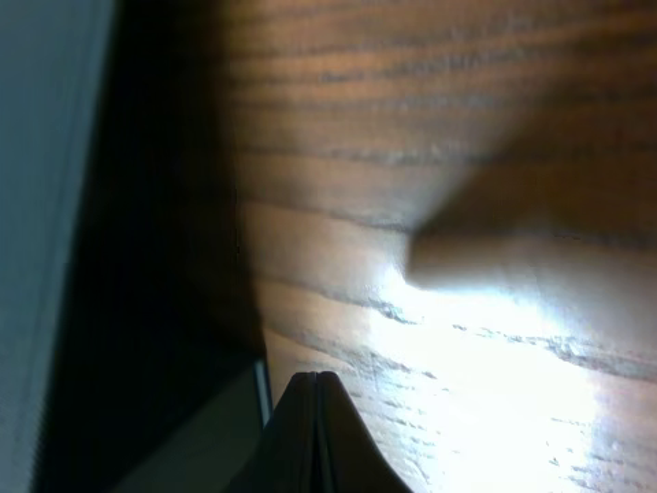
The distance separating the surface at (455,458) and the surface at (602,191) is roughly 8.4 centimetres.
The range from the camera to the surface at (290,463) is 6.1 centimetres.
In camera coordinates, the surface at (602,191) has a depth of 8.6 centimetres.
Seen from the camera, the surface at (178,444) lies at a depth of 12.1 centimetres.
